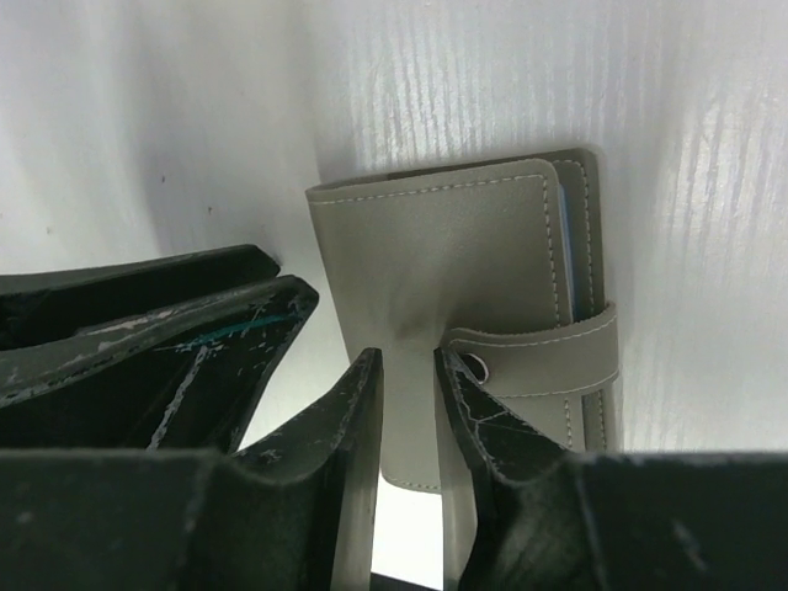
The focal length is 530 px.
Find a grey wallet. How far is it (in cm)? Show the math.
Position in the image: (463, 245)
Edge pixels: (345, 343), (605, 299)
Size in the image = √((605 - 345)² + (343 - 299)²) = 264 px
Real size ≈ 7.8 cm
Depth = focal length × real size / size in the image = 530 × 7.8 / 264 = 15.7 cm
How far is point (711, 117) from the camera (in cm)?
12.4
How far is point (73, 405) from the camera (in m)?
0.122
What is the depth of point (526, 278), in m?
0.141
